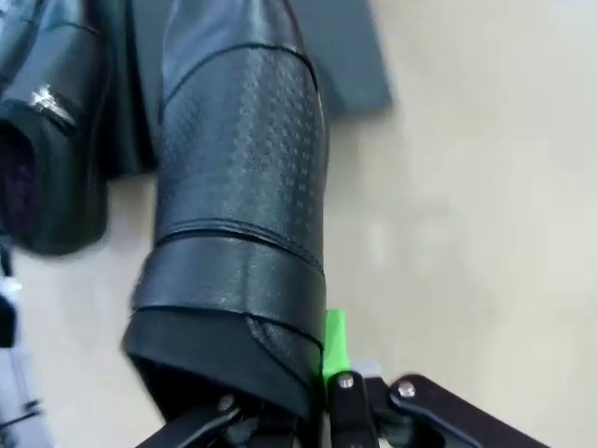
Question: What depth does the camera see the held shoe at (241, 182) at?
Answer: Approximately 5 inches.

Question: Can you tell how much farther the camera is from the point at (568, 112) than from the point at (201, 364)?
Answer: Approximately 8 inches.

Question: how far apart the point at (201, 364) and the held shoe at (241, 182)
Answer: Approximately 2 inches.

Question: Who's closer to the camera, the point at (36, 266) or the point at (201, 252)?
Answer: The point at (201, 252).

Question: what is distance between the point at (201, 252) and the point at (52, 272)
Answer: Approximately 17 inches.

Question: Give me the direct distance from the point at (568, 112) to the point at (36, 266).
Answer: Approximately 26 inches.

